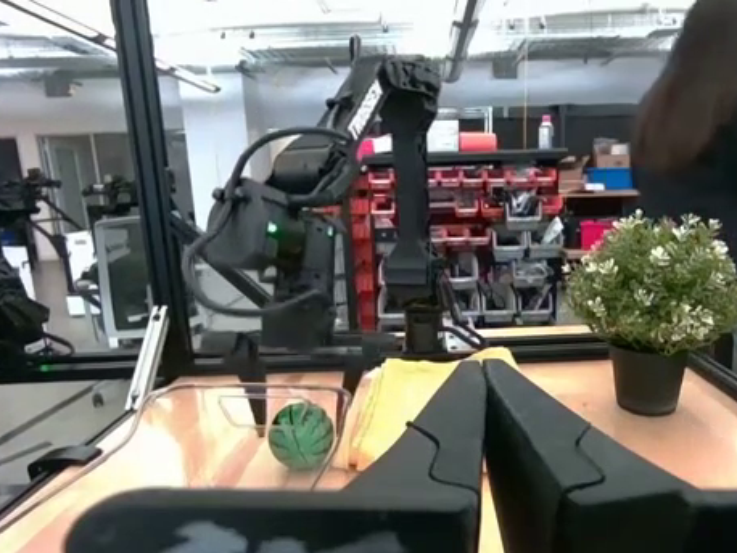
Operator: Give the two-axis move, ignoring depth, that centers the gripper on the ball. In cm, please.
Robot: 12.7 centimeters to the left, 22.8 centimeters down
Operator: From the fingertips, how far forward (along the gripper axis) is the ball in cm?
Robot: approximately 31.0 centimeters
